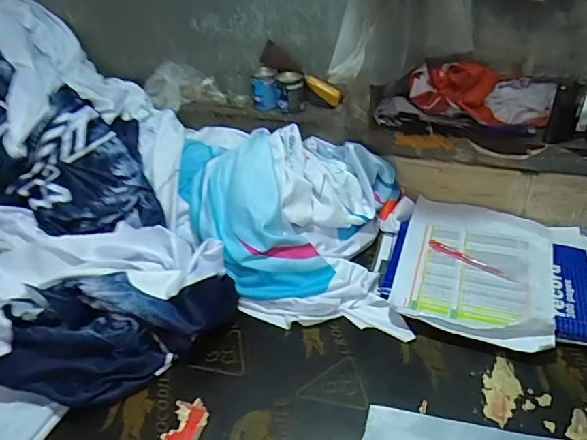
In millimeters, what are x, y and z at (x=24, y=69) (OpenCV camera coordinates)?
(-466, -261, 801)

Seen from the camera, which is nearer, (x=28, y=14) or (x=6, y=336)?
(x=6, y=336)

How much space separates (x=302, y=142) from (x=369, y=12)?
0.805ft

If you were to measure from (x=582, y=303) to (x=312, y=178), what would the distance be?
0.433 m

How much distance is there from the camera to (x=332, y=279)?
69.6cm

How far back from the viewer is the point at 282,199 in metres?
0.731

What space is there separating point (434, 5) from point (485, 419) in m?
0.556

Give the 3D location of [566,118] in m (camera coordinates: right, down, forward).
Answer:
(0.421, -0.156, 0.714)

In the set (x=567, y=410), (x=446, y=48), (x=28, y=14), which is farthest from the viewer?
(x=28, y=14)

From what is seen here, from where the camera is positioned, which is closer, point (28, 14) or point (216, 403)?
point (216, 403)

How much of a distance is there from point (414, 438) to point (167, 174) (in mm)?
558

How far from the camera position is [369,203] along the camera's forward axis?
2.621ft

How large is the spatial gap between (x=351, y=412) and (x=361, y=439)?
37 mm

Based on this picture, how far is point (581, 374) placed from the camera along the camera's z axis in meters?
0.583

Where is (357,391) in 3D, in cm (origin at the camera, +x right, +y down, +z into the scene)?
(8.1, 21.8, 58.9)

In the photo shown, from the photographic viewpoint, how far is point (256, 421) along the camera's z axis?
1.830 ft

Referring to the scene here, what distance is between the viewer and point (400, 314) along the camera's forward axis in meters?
0.647

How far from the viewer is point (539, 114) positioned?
2.475 feet

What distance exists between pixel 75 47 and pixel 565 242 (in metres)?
0.963

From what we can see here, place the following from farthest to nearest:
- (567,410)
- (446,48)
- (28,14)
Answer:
(28,14)
(446,48)
(567,410)

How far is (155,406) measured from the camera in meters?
0.589

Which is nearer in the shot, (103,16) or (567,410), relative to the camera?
(567,410)

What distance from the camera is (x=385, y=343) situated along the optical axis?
64.9cm
